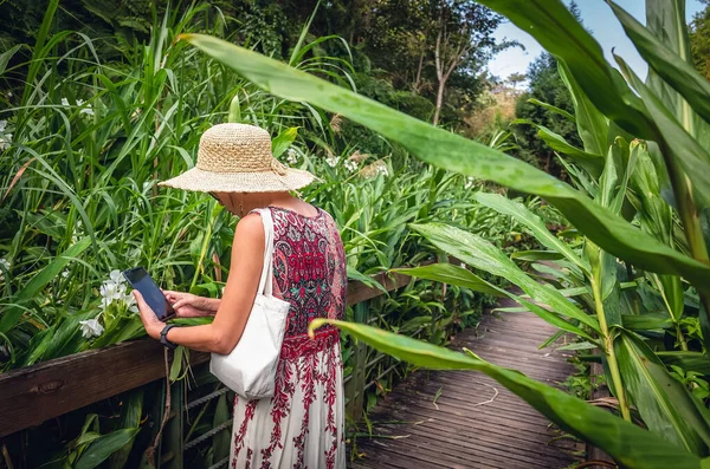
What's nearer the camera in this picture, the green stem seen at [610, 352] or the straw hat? The green stem
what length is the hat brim Approximately 1.4 ft
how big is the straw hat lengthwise Approximately 1.4 ft
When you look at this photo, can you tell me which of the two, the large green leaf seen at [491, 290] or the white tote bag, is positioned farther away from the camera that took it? The white tote bag
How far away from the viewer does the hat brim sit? Approximately 6.7 ft
